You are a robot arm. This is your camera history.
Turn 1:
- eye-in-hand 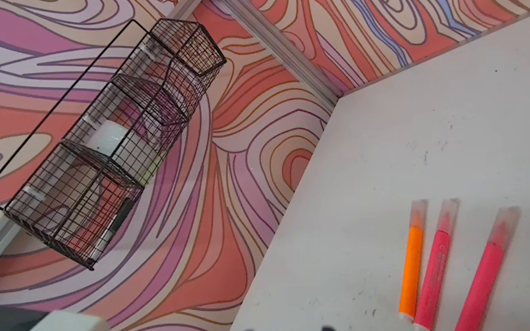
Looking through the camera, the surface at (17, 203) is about 58 centimeters away.
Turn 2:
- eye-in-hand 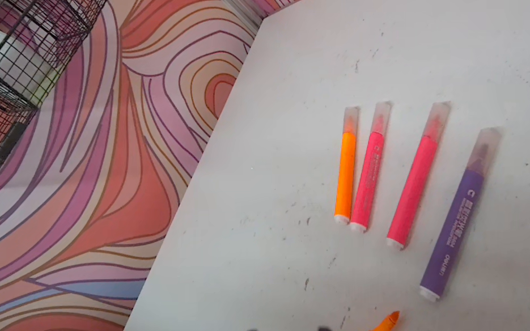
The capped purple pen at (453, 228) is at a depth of 29 centimeters.
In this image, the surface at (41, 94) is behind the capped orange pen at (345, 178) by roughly 7 centimeters.
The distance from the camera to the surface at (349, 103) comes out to 46 centimeters.
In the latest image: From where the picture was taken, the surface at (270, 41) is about 72 centimeters away.
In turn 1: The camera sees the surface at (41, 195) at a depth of 60 centimeters.
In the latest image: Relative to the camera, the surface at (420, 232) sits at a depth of 32 centimeters.
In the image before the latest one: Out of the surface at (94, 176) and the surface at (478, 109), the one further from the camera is the surface at (94, 176).
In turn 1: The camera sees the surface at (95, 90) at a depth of 67 centimeters.
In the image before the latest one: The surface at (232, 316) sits 75 centimeters from the camera.
